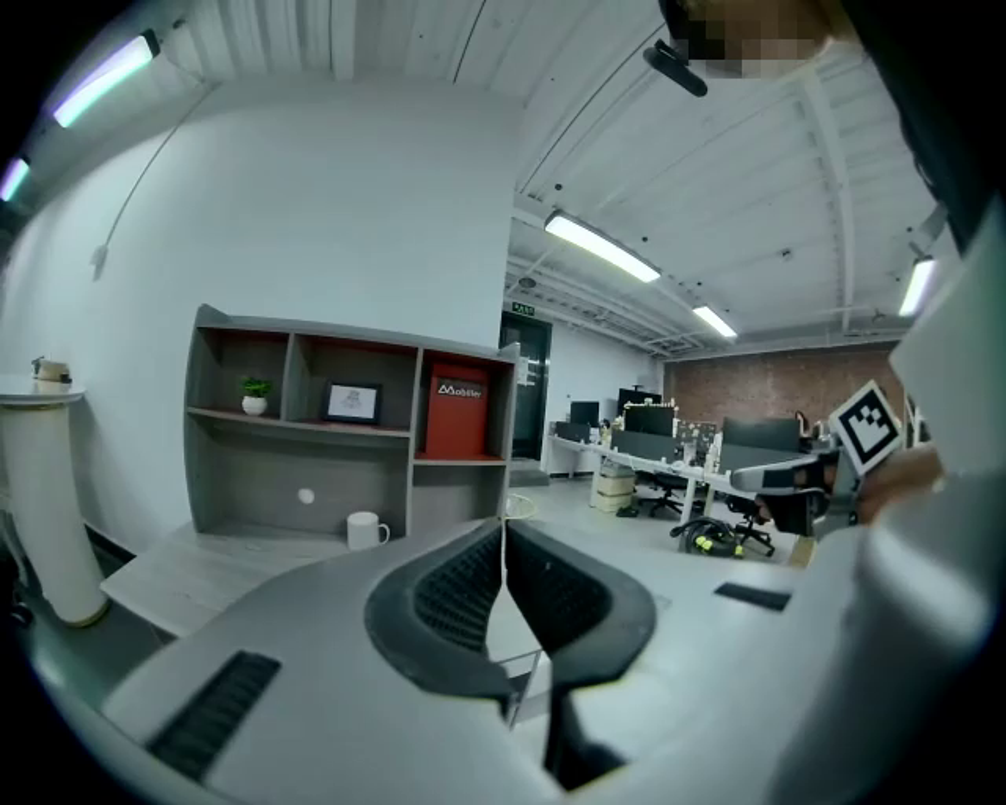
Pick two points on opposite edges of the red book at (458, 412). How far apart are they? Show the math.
True span ~ 17.5 cm
Edge pixels: (427, 410), (487, 414)
Span in pixels = sqrt((487 - 427)**2 + (414 - 410)**2) = 60 px
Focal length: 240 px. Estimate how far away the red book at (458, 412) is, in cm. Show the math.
Distance = focal length * true span / span in pixels = 240 * 17.5 / 60 = 70.0 cm
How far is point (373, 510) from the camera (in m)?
0.629
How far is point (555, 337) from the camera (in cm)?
399.3
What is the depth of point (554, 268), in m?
2.615
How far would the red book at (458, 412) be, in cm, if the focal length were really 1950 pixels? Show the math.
Distance = focal length * true span / span in pixels = 1950 * 17.5 / 60 = 568.8 cm
